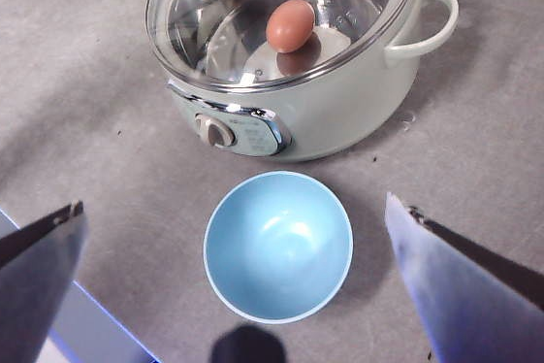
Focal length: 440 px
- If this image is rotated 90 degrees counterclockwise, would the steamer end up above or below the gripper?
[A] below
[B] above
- [B]
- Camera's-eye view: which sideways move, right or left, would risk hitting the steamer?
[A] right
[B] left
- [A]
